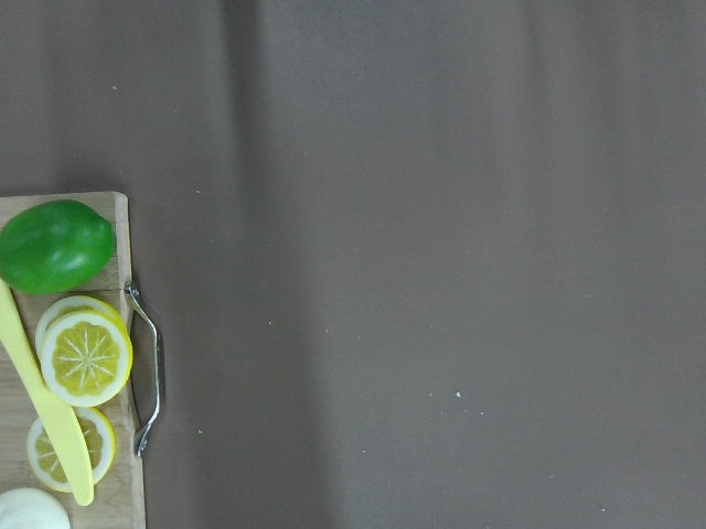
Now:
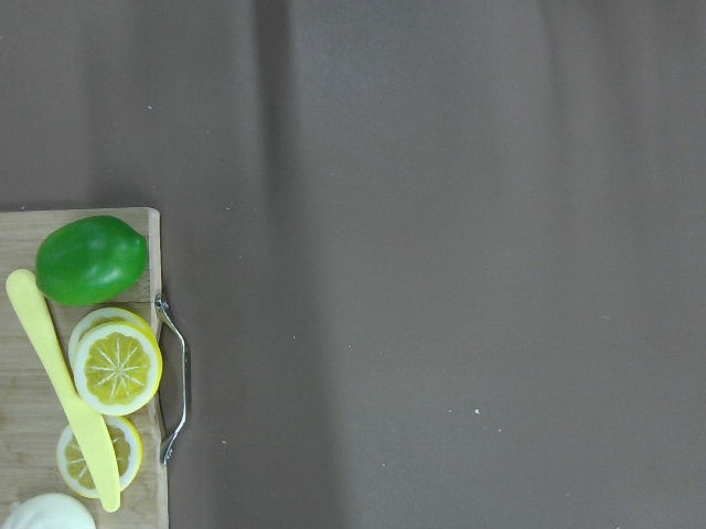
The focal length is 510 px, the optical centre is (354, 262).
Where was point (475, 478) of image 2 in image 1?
[458, 462]
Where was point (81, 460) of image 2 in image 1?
[51, 453]
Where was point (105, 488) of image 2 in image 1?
[77, 481]
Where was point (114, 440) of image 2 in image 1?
[85, 432]
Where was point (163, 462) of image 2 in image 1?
[137, 453]
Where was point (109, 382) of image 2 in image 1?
[78, 373]
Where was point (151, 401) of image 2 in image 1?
[123, 392]
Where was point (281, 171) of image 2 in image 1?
[253, 151]
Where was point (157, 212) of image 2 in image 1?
[124, 196]
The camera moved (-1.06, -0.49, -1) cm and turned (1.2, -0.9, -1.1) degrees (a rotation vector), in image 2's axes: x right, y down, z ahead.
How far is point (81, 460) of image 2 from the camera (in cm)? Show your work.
Match in image 1: (51, 453)
Lens distortion: small
With the camera's turn undone = (51, 453) rotated by (-1.2, 0.9, 1.1) degrees = (56, 458)
Shift in x = 56 - 81 = -25 px
Pixels from centre = 56 - 354 = -298 px
Depth = (focal length * move right - pixels from centre * move ahead) / shift = (510 * (-1.06) - (-298) * (-1)) / (-25) = (-540.6 - 298) / (-25) = -838.6 / (-25) = 33.5 cm
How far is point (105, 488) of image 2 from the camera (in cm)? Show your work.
Match in image 1: (77, 481)
Lens distortion: small
With the camera's turn undone = (77, 481) rotated by (-1.2, 0.9, 1.1) degrees = (81, 487)
Shift in x = 81 - 105 = -24 px
Pixels from centre = 81 - 354 = -273 px
Depth = (focal length * move right - pixels from centre * move ahead) / shift = (510 * (-1.06) - (-273) * (-1)) / (-24) = (-540.6 - 273) / (-24) = -813.6 / (-24) = 33.9 cm
